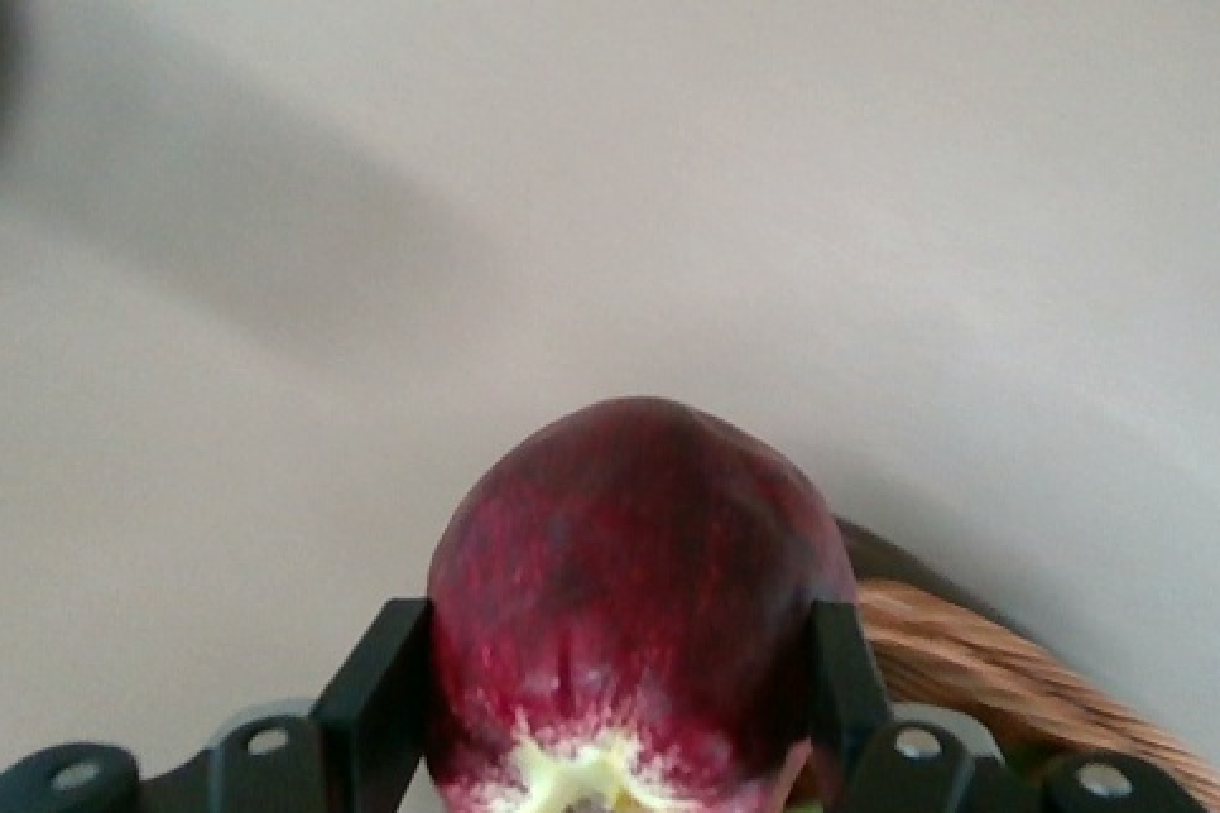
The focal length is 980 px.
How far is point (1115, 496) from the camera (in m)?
0.414
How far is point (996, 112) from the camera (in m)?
0.373
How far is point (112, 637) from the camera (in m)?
0.368
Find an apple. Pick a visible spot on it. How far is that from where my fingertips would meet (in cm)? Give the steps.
Where the fingertips would meet: pixel (618, 683), depth ≈ 16.4 cm
Apple: pixel (630, 574), depth ≈ 13.6 cm
Forward = object depth - fingertip depth = 13.6 - 16.4 = -2.8 cm
Right of the fingertips ≈ 0.3 cm
Down from the fingertips ≈ -2.6 cm
Total distance = √(forward² + right² + down²) = √((-2.8)² + 0.3² + (-2.6)²) = 3.8 cm
